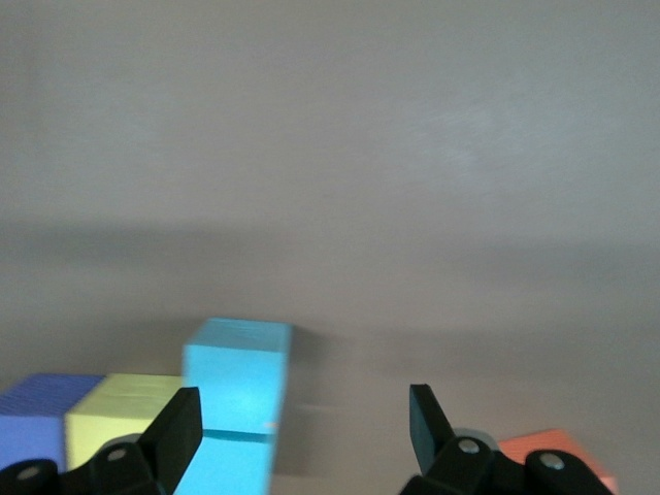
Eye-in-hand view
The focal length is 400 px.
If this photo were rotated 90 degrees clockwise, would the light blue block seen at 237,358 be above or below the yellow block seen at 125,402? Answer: below
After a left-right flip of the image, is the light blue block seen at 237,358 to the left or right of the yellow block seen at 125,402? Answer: left
